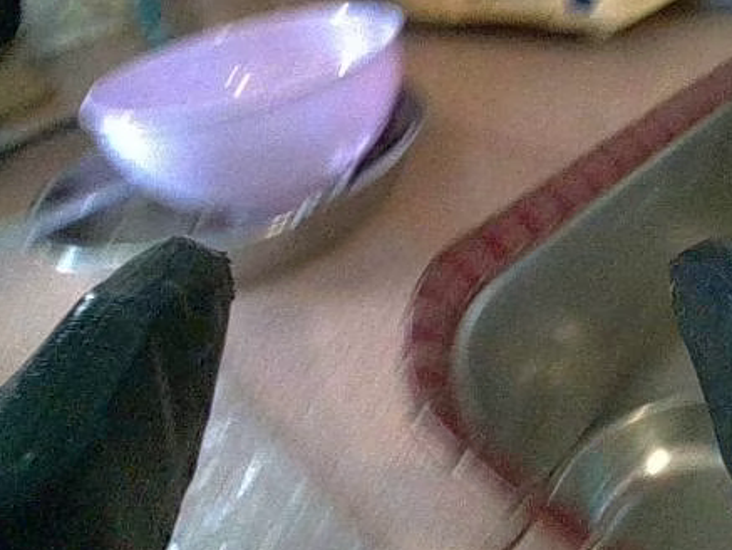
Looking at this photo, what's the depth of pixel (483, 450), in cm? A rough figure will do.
Approximately 18 cm
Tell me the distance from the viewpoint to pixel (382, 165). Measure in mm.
Approximately 263 mm
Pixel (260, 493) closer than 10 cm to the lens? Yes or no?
No
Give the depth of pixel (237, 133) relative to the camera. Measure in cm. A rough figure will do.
Approximately 25 cm
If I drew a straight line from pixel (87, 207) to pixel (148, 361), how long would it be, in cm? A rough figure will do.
Approximately 27 cm
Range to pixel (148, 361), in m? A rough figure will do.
Approximately 0.07 m
